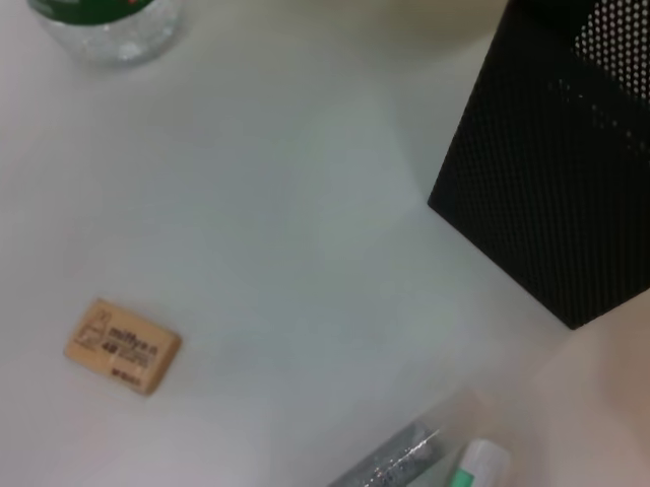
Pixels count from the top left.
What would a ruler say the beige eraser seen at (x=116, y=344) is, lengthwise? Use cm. around 3.3 cm
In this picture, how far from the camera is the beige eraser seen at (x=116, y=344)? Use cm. around 20.5 cm
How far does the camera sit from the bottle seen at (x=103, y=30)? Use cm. around 23.3 cm
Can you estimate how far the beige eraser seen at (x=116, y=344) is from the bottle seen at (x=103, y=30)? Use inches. around 4.6 in
